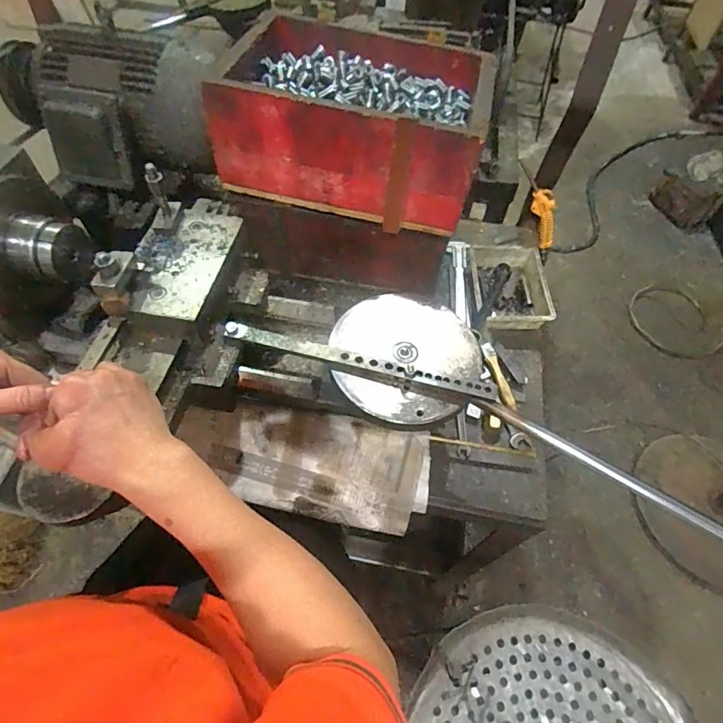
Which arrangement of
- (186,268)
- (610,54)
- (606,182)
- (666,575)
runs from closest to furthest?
1. (186,268)
2. (610,54)
3. (666,575)
4. (606,182)

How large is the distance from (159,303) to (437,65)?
0.549 metres

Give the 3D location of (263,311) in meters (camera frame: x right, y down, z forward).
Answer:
(-0.139, -0.071, 0.636)

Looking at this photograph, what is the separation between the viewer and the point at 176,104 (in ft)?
2.283

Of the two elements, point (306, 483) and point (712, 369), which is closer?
point (306, 483)

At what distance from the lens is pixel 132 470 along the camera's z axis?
317 millimetres

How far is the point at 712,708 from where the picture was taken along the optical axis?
3.562ft

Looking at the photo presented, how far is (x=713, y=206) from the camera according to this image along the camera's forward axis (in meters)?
2.002

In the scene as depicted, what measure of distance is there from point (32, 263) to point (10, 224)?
0.150 ft

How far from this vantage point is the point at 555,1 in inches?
41.82

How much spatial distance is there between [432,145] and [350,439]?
390 mm

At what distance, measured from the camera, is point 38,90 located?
2.134 feet

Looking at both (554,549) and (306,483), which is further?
(554,549)

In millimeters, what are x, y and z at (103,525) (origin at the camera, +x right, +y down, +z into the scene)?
(-720, 458, 1261)

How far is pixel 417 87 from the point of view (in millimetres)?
661

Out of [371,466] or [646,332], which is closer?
[371,466]

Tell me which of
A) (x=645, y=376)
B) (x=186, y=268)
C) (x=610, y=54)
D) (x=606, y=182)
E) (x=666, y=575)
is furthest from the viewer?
(x=606, y=182)

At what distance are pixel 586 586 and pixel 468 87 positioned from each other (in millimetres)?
1267

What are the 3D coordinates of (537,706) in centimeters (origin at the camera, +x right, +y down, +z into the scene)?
(22.7, 44.4, 58.0)

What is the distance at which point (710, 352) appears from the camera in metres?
1.677

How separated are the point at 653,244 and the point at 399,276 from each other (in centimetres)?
181.3

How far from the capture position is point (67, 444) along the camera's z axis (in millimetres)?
314

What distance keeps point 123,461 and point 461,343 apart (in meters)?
0.407
